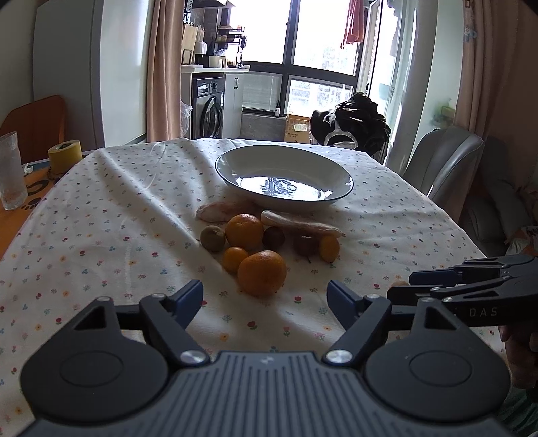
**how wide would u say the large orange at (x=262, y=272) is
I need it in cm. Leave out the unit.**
4.2

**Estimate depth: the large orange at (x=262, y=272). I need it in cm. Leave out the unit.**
20.0

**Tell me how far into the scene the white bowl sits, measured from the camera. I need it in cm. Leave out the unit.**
40.9

